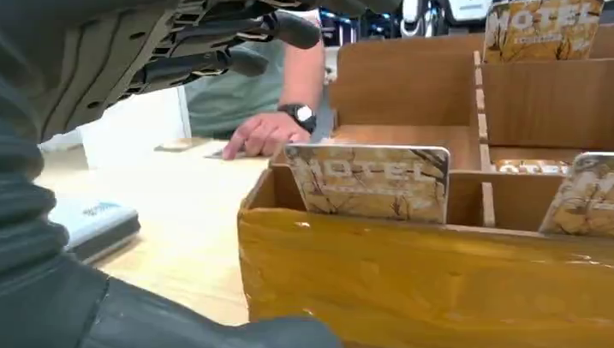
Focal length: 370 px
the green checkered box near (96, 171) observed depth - Not in the image.
Euclidean distance the box near (460, 291) to the spot at (311, 236) - 2.3 in.
